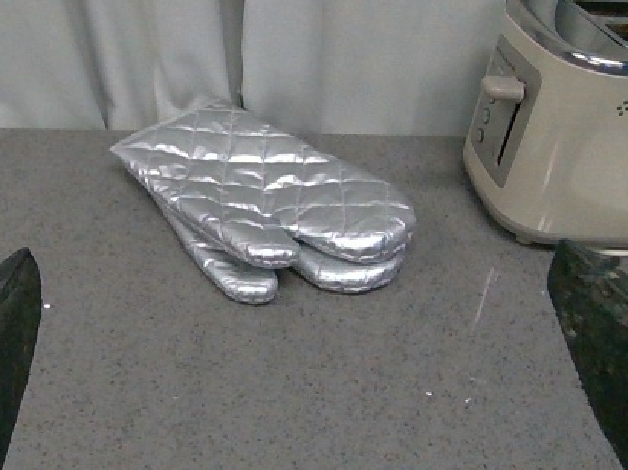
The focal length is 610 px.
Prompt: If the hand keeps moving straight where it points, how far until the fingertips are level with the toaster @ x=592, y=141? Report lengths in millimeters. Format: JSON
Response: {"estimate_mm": 323}

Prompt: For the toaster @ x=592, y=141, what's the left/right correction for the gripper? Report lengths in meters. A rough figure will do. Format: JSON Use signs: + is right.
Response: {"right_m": 0.27}

